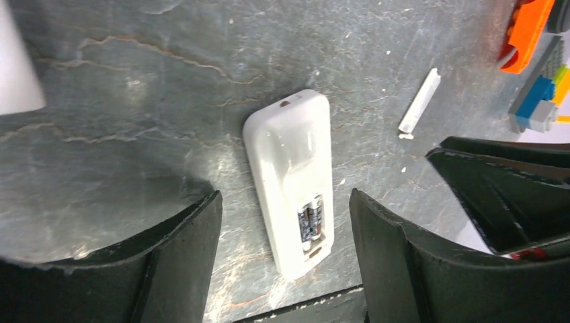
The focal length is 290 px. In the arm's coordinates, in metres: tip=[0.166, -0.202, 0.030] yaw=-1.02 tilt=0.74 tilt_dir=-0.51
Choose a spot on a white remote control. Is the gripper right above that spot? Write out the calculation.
White remote control: pixel (288, 176)
Going straight down, the gripper lands at: (281, 196)
Gap right in the image: about 0.005 m
Gap up in the image: about 0.010 m
Image right, in the arm's axes = (cos(yaw), sin(yaw)) = (cos(-1.02), sin(-1.02)) = (0.523, -0.852)
Image up, in the arm's axes = (-sin(yaw), cos(yaw)) = (0.852, 0.523)
Move = gap right * image right + gap up * image up = 0.005 * (0.523, -0.852) + 0.010 * (0.852, 0.523) = (0.011, 0.001) m
New position = tip + move = (0.166, -0.202) + (0.011, 0.001) = (0.177, -0.201) m
Distance to move = sqrt(0.011^2 + 0.001^2) = 0.011 m
Lined up (within 0.02 m)? 0.011 < 0.02, so yes
